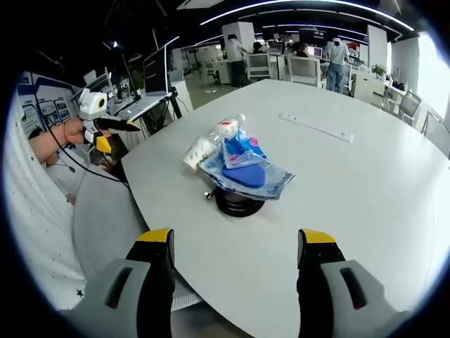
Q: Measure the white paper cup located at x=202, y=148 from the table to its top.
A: 6.7 cm
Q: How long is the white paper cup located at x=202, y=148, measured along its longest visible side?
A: 8.8 cm
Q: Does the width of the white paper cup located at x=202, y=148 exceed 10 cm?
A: no
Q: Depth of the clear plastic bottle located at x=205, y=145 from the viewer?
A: 38.7 cm
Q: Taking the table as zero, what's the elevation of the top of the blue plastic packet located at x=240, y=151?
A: 6.3 cm
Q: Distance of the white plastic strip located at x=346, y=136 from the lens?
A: 39.8 cm
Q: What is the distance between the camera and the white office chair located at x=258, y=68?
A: 243.0 cm
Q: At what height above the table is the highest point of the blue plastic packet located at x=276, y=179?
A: 5.2 cm
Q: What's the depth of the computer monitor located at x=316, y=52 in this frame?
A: 202.8 cm
